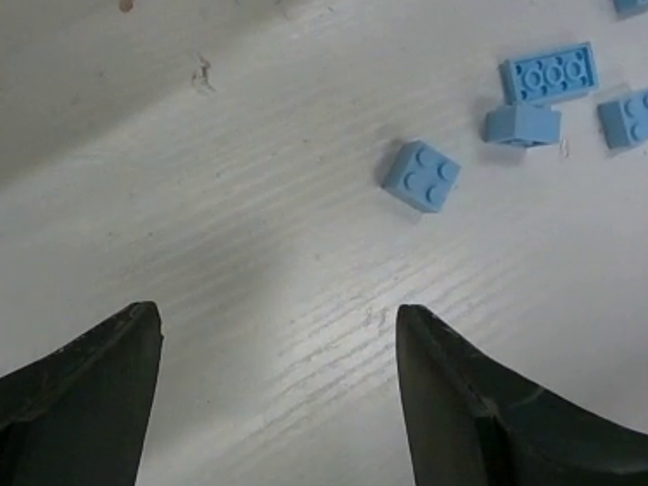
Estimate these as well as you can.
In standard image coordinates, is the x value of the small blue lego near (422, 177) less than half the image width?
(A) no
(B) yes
A
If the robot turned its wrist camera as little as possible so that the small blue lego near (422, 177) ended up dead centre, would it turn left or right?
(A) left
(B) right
B
